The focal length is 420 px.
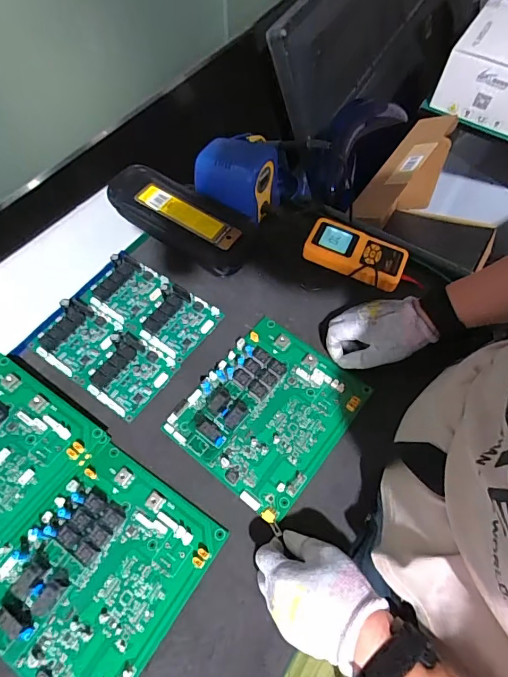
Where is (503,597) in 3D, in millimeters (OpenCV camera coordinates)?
(148, 154, 248)

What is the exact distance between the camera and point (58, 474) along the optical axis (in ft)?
1.490

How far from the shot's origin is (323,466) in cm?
47.2

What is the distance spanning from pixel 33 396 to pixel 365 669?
425 millimetres

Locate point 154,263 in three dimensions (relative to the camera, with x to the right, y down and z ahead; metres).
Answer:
(-0.144, -0.109, 0.606)

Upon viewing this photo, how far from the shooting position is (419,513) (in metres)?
0.363

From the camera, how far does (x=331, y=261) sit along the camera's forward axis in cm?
59.1

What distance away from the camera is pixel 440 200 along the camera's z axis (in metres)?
1.190

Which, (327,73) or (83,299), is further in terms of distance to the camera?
(327,73)

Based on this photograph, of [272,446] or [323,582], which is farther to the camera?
[272,446]

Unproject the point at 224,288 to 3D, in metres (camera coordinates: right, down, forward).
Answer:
(-0.042, -0.070, 0.590)

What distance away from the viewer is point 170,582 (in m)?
0.416

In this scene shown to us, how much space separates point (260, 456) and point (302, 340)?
0.545 ft

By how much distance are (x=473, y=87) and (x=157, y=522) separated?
0.983m

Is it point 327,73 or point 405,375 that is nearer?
point 405,375

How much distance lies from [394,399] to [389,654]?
0.264m

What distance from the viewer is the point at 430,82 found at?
1.297m

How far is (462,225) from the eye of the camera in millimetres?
1005

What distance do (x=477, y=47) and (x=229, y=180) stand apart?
653mm

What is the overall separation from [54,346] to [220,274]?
241 mm

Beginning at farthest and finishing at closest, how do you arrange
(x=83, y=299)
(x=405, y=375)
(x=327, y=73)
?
1. (x=327, y=73)
2. (x=83, y=299)
3. (x=405, y=375)

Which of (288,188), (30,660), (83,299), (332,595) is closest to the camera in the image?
(332,595)

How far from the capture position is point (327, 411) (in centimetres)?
50.3
